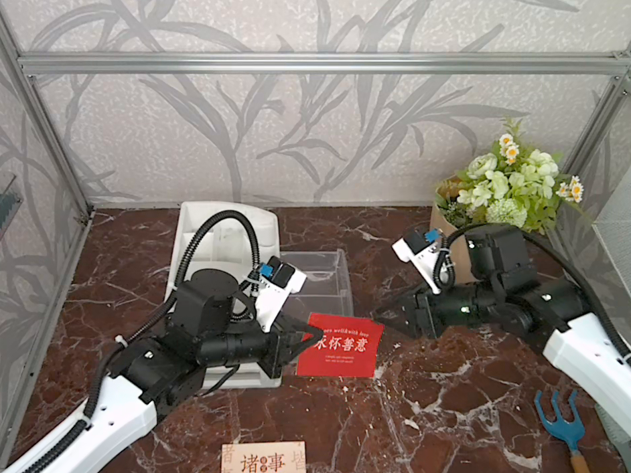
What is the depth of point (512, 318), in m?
0.559
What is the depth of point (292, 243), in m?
1.162
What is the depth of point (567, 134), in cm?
111.9
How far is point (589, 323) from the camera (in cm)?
52.3
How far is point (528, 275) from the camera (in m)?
0.601
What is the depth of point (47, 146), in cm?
108.8
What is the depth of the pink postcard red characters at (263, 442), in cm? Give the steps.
Physical size ≈ 14.5 cm
Endpoints: (221, 443), (305, 440)
Apparent size = √((305 - 221)² + (443 - 440)²) = 84 px
Focal length ≈ 490 px
Depth = focal length · physical size / apparent size = 490 · 14.5 / 84 = 84.6 cm
